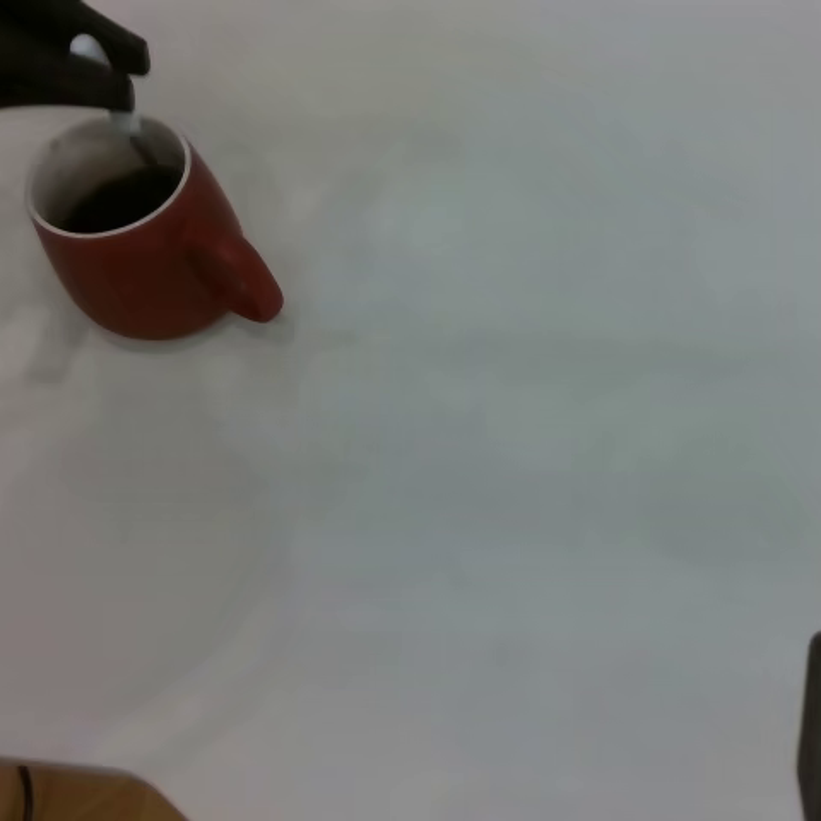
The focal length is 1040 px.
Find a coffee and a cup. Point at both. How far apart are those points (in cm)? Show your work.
Coffee: pixel (124, 200), depth ~ 56.2 cm
Cup: pixel (158, 277), depth ~ 52.7 cm
Offset in the image plane ~ 5.5 cm
Depth offset = 56.2 - 52.7 = 3.5 cm
Total distance = sqrt(offset in the image plane**2 + depth offset**2) = sqrt(5.5**2 + 3.5**2) = 6.5 cm
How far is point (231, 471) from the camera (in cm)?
53.6
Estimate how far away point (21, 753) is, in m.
0.468
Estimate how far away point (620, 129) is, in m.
0.652
